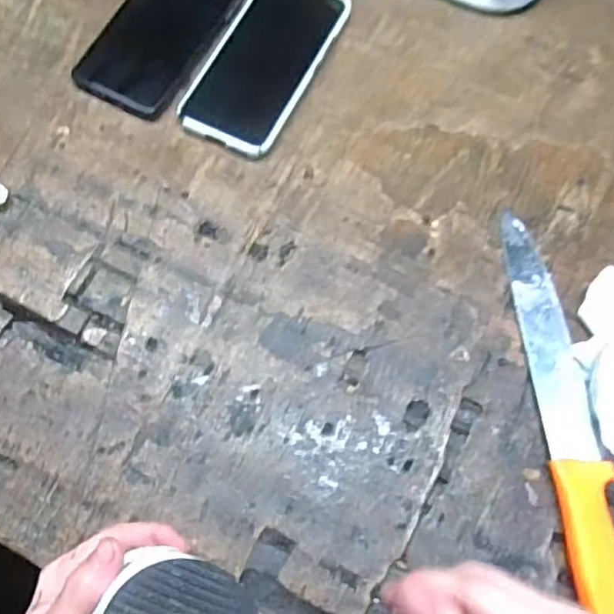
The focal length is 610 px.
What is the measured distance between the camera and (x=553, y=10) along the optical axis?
0.542 m

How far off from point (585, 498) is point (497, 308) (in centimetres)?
13.4

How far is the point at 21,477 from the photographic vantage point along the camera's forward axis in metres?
0.365

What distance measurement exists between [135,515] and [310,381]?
0.143 meters

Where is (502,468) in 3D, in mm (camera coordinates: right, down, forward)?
(122, 105, 393)

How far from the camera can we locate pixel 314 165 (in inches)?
18.64

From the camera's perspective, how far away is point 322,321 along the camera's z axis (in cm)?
42.3

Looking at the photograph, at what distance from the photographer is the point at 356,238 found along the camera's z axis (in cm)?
45.2

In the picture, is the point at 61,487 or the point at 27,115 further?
the point at 27,115

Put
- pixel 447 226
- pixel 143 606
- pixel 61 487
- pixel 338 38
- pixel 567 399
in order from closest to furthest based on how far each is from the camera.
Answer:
pixel 143 606 < pixel 61 487 < pixel 567 399 < pixel 447 226 < pixel 338 38

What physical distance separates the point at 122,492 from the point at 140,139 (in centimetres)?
26.8

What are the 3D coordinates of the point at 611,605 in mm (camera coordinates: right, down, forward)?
(171, 171, 348)

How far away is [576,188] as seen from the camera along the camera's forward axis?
0.478 m

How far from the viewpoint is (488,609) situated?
0.799 feet

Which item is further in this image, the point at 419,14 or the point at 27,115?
the point at 419,14

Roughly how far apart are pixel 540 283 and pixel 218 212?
0.756 ft

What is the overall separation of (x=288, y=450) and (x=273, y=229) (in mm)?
161

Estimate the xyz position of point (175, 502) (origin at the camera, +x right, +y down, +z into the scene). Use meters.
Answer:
(-0.084, 0.125, 0.367)

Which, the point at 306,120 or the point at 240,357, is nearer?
the point at 240,357

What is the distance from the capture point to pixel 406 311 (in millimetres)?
431

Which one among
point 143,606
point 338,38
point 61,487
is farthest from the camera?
point 338,38

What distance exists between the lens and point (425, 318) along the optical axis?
430mm

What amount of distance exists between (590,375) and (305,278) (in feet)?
0.641
